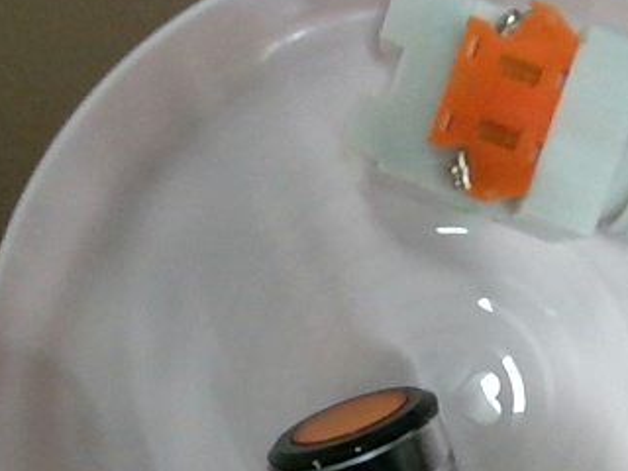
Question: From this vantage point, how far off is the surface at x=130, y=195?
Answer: About 16.1 centimeters.

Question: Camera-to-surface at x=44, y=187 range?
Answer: Close to 15.3 centimeters.

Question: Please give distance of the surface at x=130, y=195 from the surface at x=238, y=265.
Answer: 2.5 centimeters

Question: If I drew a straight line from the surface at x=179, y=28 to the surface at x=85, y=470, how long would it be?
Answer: 9.1 centimeters or so.

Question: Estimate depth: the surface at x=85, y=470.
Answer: About 16.2 centimeters.

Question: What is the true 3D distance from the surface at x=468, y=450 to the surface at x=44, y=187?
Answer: It comes to 10.0 centimeters.

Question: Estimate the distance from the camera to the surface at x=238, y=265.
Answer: About 16.4 centimeters.

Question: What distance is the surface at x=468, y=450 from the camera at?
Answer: Looks like 15.8 centimeters.

